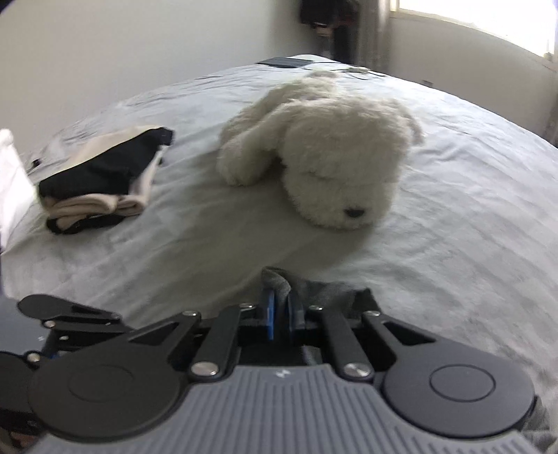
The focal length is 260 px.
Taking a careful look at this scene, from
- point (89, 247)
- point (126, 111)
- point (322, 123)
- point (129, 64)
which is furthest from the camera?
point (129, 64)

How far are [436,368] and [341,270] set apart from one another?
0.15m

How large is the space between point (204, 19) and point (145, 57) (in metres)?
0.47

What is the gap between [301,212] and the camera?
248 mm

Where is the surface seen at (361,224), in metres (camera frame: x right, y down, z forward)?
(0.075, -0.007, 0.235)

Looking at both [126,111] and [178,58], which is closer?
[126,111]

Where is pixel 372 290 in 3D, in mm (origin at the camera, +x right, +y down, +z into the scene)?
(71, 45, 188)

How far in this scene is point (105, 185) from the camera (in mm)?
245

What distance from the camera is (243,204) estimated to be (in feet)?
0.88

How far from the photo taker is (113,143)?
312mm

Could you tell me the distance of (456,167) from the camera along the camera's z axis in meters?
0.33

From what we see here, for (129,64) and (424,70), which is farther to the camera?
(424,70)

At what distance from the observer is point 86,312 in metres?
0.14

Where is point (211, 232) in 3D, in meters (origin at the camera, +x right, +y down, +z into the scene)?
(-0.065, 0.001, 0.239)

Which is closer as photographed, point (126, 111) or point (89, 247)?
point (89, 247)

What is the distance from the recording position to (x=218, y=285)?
19.6 cm

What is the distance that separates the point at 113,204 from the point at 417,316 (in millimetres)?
309

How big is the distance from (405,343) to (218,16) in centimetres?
196.3

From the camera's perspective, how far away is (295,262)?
212mm

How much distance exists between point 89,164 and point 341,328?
1.157 ft

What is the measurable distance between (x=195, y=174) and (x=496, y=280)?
0.36 meters

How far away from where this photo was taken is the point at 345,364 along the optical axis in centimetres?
5.7

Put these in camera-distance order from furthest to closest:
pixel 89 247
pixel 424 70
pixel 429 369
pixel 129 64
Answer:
pixel 424 70 → pixel 129 64 → pixel 89 247 → pixel 429 369
